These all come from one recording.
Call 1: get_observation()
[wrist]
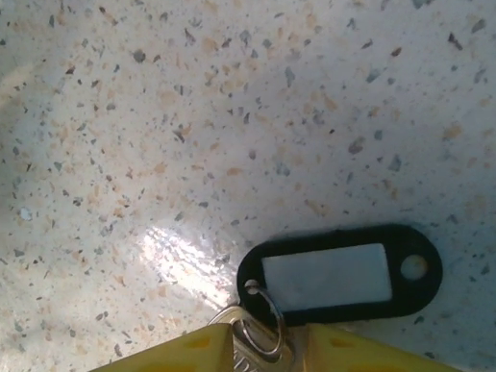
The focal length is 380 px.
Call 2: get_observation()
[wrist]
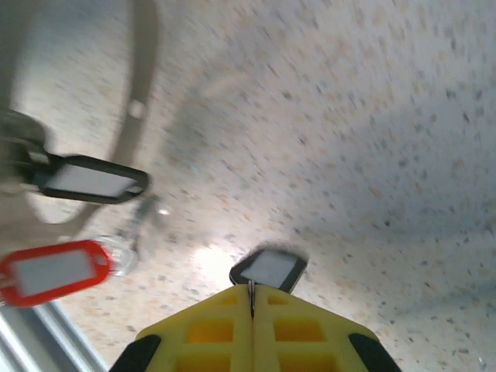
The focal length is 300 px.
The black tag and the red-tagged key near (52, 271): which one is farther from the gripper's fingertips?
red-tagged key
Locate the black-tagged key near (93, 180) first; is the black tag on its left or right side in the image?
right
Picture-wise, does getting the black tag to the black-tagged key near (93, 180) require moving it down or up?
up
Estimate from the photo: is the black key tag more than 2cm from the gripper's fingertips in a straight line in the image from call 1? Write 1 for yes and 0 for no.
1
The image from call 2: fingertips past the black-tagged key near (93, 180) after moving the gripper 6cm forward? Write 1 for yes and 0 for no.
1
